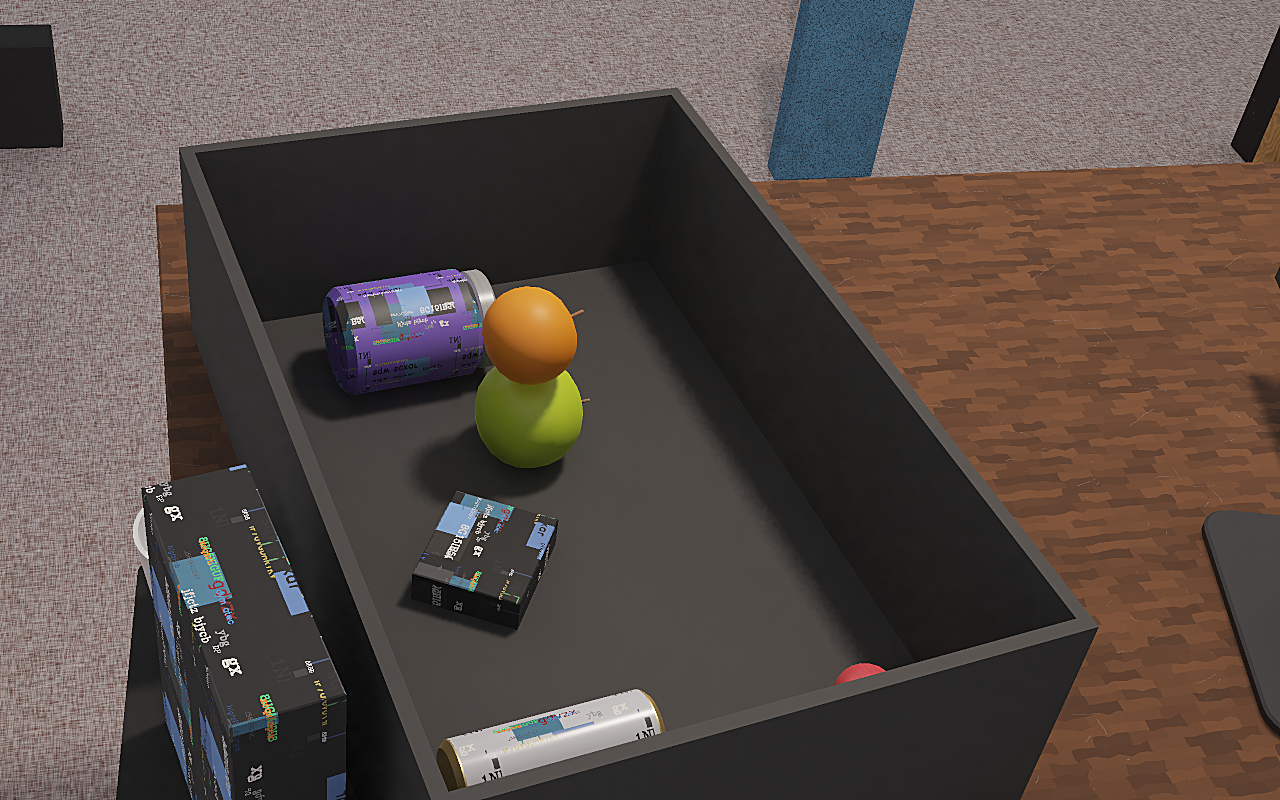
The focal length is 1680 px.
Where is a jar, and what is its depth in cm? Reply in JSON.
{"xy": [406, 329], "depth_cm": 124.7}
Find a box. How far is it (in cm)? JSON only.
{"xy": [239, 648], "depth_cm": 83.7}
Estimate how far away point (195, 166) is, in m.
1.202
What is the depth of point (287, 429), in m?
1.012
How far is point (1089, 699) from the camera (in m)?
1.152
